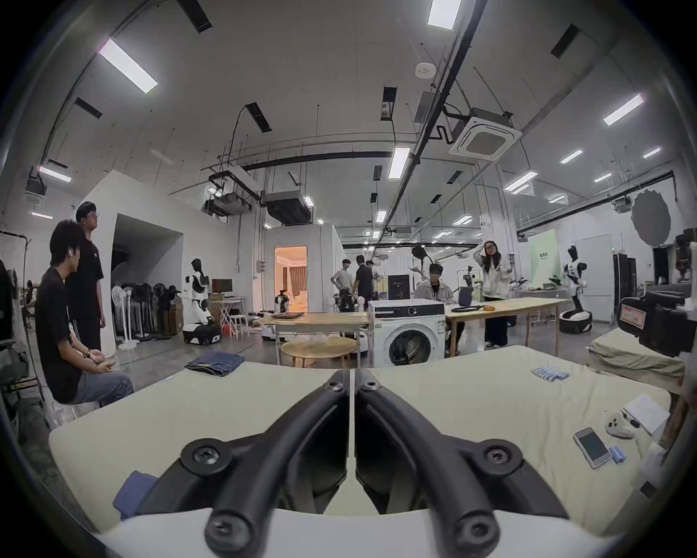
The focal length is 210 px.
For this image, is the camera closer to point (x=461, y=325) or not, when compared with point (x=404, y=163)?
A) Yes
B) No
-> A
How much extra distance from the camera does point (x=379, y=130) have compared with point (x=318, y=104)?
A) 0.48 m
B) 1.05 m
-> B
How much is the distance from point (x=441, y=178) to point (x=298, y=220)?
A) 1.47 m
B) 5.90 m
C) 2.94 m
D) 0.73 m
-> B
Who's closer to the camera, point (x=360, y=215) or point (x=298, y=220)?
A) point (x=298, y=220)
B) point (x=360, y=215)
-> A
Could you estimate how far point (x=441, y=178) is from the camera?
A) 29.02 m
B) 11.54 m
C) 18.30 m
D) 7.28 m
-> D
